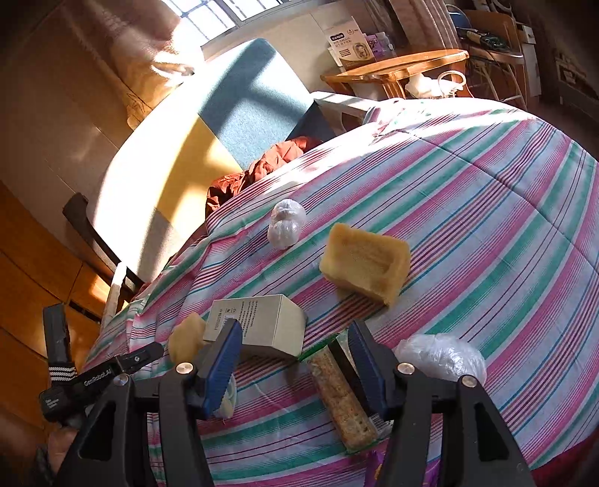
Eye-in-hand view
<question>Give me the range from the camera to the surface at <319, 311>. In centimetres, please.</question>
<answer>~24.0 cm</answer>
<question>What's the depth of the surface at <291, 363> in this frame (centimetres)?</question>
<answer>~22.1 cm</answer>
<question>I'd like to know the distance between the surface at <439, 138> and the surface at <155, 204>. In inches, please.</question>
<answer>~38.4 in</answer>
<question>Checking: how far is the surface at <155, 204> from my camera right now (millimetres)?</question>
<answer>~813 mm</answer>
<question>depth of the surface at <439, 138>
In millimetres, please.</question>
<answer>~281 mm</answer>
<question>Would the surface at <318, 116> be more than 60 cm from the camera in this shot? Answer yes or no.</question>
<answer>Yes</answer>
